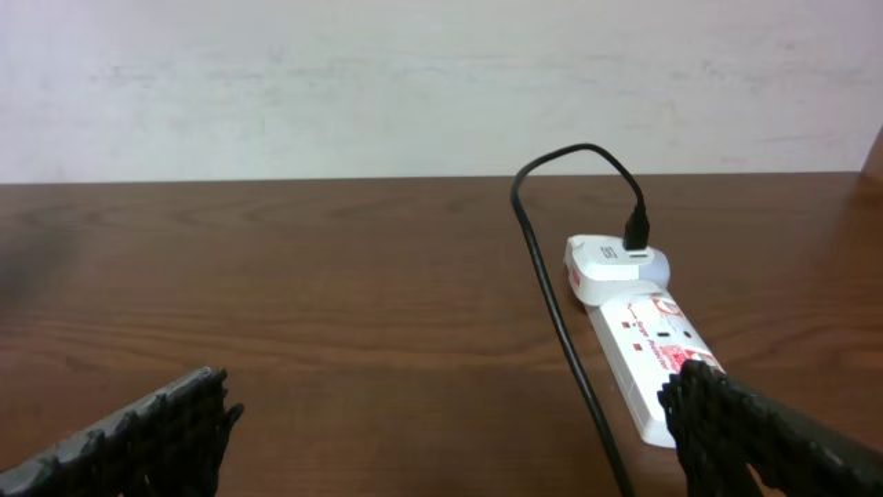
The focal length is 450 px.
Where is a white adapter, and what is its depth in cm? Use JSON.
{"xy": [649, 337], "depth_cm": 30.5}
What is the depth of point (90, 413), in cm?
30.2
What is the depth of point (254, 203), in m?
0.569
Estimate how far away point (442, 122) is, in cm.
57.3
